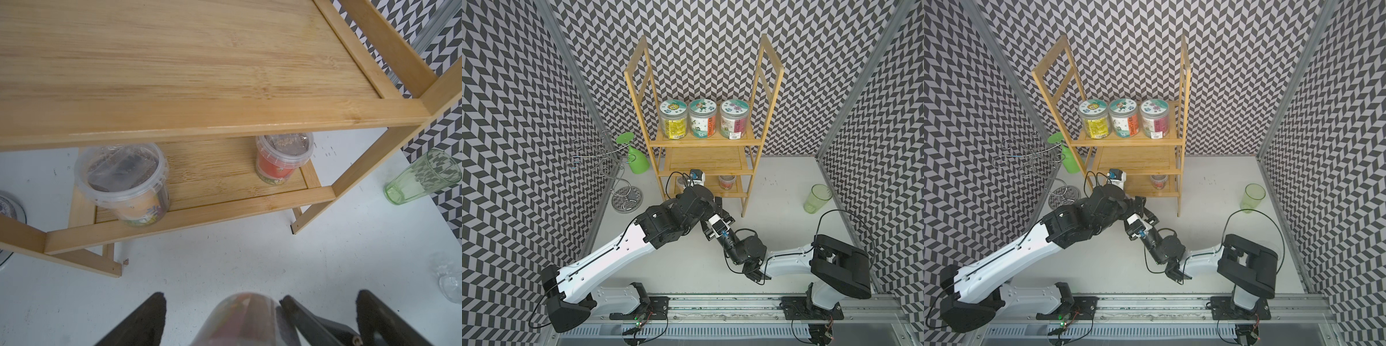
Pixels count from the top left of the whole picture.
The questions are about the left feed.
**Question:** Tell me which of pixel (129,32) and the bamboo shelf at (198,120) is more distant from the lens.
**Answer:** pixel (129,32)

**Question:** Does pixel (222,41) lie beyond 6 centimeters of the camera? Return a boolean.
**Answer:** True

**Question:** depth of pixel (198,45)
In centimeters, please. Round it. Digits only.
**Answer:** 15

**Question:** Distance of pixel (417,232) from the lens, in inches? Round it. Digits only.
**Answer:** 18

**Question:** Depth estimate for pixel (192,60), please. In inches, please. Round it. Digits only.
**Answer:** 6

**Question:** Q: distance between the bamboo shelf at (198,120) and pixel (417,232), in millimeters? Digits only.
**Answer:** 636

